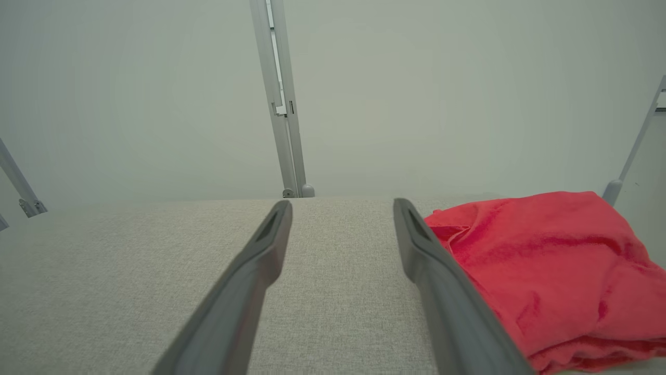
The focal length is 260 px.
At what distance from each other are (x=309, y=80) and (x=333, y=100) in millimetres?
83

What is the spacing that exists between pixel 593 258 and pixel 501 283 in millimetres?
92

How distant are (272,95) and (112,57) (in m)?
0.45

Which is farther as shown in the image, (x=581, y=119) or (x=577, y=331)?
(x=581, y=119)

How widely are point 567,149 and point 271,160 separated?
0.85 m

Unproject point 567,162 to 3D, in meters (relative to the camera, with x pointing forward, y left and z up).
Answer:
(0.719, -0.674, 0.069)

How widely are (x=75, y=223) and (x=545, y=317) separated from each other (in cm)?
70.7

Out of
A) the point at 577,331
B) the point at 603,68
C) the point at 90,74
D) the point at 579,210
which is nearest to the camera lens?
the point at 577,331

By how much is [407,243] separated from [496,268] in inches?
7.39

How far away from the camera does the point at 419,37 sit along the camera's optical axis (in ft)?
2.01

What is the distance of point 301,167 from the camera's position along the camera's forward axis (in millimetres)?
796

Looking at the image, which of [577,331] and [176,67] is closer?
[577,331]

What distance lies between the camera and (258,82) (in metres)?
0.68

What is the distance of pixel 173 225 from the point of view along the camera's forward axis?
0.43 meters

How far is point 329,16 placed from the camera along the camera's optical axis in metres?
0.61

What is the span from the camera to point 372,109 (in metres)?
0.70

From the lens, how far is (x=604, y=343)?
184 mm

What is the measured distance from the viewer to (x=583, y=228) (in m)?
0.23

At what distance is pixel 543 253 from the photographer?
23.0cm

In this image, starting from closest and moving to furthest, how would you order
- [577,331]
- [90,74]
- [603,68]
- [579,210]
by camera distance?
[577,331], [579,210], [603,68], [90,74]

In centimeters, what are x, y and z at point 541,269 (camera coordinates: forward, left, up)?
(21.9, -18.2, -7.2)

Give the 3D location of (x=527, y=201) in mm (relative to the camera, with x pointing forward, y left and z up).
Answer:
(270, -208, -15)

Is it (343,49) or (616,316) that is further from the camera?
(343,49)
